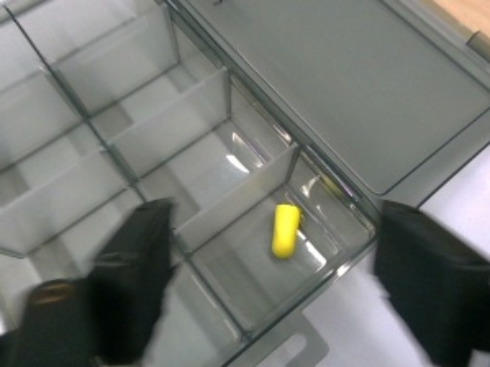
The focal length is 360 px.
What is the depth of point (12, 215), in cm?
14.0
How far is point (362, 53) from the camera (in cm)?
20.3
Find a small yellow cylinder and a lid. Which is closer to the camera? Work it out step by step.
Small yellow cylinder: at (285, 223), depth ≈ 16.3 cm
Lid: at (385, 90), depth ≈ 19.4 cm
Comparison: 16.3 < 19.4
Closer to the camera: small yellow cylinder
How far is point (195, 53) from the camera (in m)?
0.204
